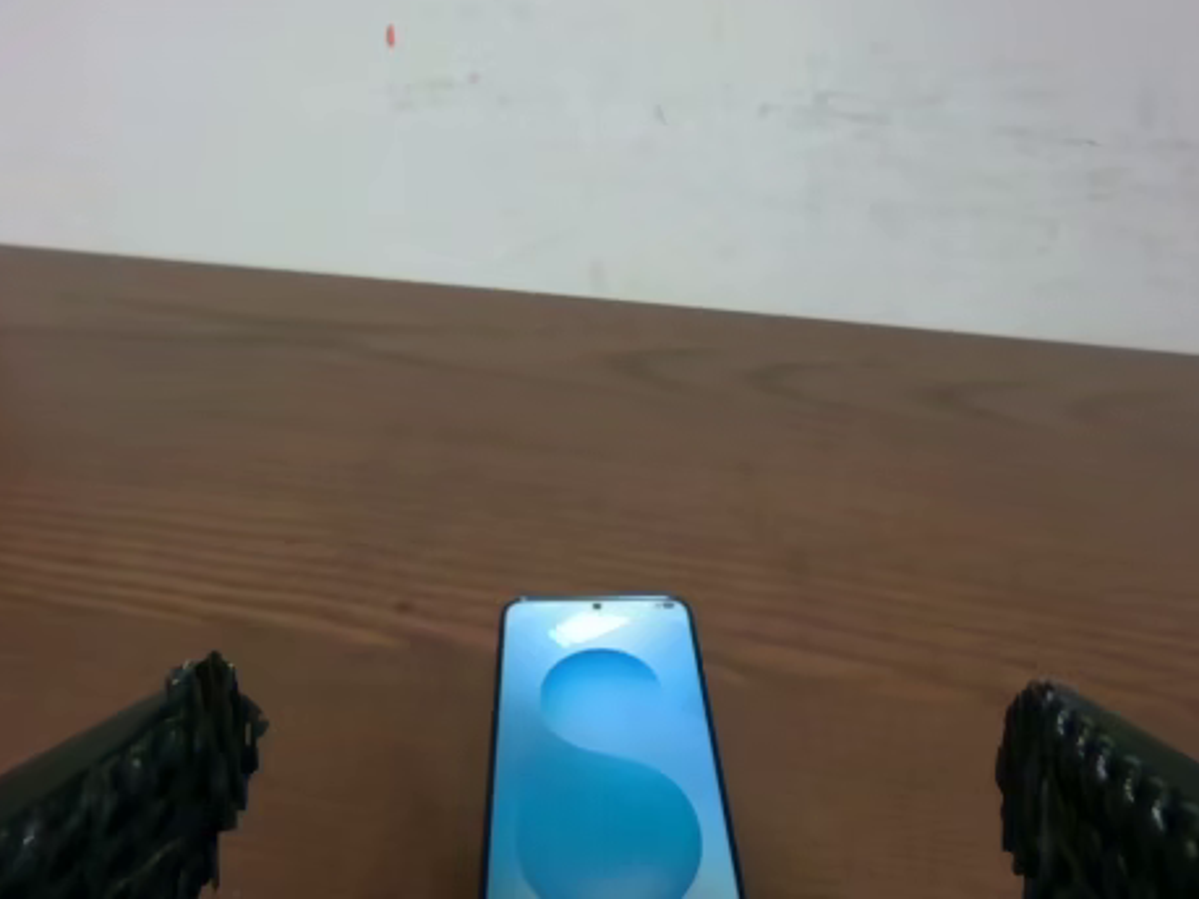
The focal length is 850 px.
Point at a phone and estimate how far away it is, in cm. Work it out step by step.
Location: (609, 808)
Endpoints: (492, 747), (714, 747)
Size in the image = 714 - 492 = 222 px
Actual size ≈ 7.3 cm
Distance = focal length × actual size / size in the image = 850 × 7.3 / 222 = 28.0 cm
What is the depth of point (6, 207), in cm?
61.3
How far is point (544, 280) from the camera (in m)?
0.615
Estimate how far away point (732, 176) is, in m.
0.569
